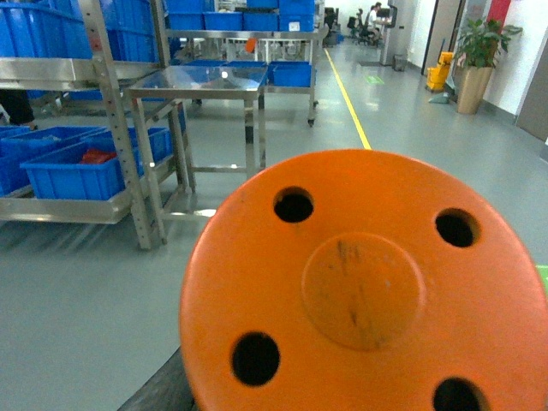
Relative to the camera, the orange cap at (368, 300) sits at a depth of 2.8 in.
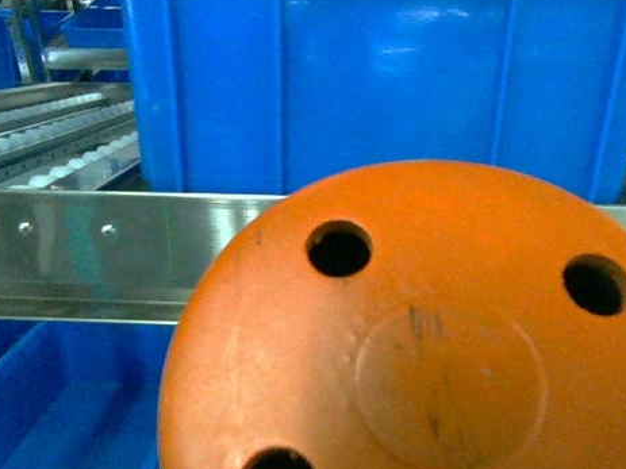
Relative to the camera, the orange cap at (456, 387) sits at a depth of 2.6 in.
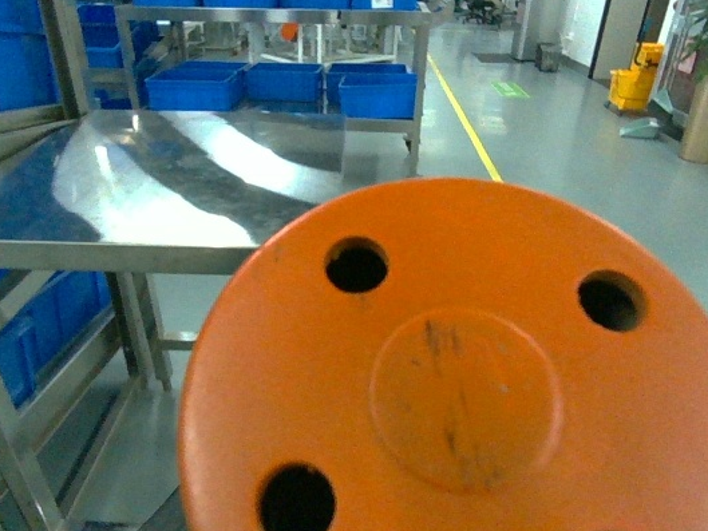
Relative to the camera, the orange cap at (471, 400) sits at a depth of 2.8 in.
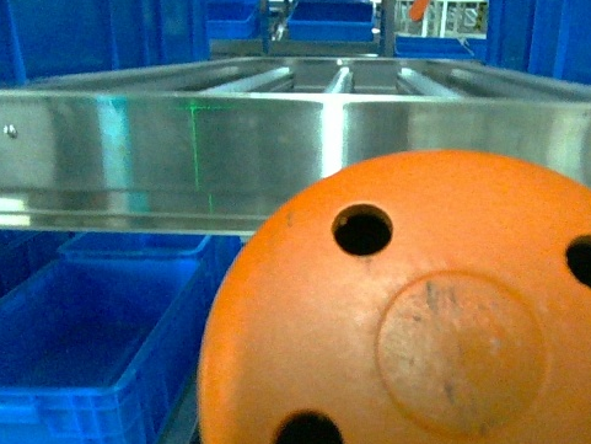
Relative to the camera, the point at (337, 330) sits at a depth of 2.6 in.
